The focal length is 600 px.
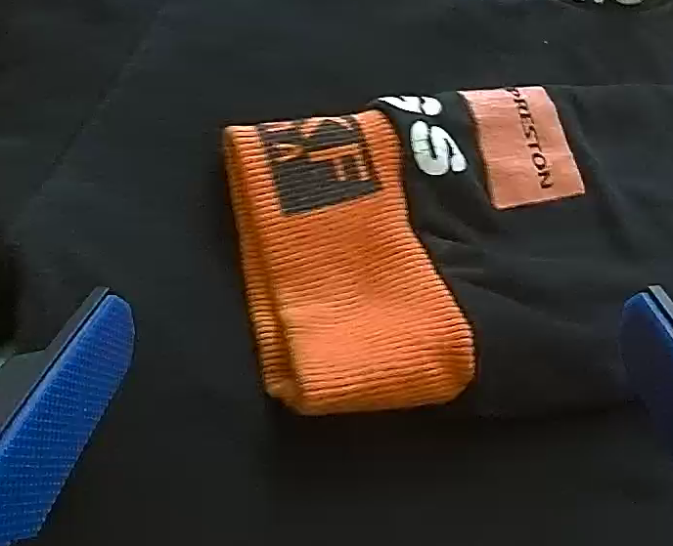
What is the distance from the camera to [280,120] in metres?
0.176

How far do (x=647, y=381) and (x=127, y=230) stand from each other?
123 millimetres

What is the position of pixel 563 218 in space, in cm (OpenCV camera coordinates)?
(7.9, -1.7, 20.0)

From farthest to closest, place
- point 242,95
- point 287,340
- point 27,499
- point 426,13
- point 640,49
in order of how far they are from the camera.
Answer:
1. point 640,49
2. point 426,13
3. point 242,95
4. point 287,340
5. point 27,499

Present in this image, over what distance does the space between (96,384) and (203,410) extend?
0.136ft

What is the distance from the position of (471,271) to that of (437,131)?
0.047m

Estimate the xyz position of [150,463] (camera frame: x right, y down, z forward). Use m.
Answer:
(-0.043, 0.046, 0.132)

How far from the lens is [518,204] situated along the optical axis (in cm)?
19.7

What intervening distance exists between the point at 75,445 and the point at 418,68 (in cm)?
16.4

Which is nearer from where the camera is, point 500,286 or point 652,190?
point 500,286

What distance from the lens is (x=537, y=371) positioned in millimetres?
165

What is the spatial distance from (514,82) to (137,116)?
0.455ft

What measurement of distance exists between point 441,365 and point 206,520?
70 millimetres

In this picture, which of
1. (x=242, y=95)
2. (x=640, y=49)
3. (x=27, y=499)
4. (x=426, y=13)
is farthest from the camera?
(x=640, y=49)

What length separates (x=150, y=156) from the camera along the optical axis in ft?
0.522

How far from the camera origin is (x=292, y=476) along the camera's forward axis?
14.5cm

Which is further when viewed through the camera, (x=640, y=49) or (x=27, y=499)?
(x=640, y=49)

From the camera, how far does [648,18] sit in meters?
0.246

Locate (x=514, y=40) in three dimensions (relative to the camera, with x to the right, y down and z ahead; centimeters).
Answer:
(7.1, -9.1, 22.0)

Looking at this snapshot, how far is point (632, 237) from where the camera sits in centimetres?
20.4

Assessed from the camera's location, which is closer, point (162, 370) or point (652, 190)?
point (162, 370)

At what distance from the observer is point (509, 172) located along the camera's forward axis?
0.650ft

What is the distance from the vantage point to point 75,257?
136 millimetres
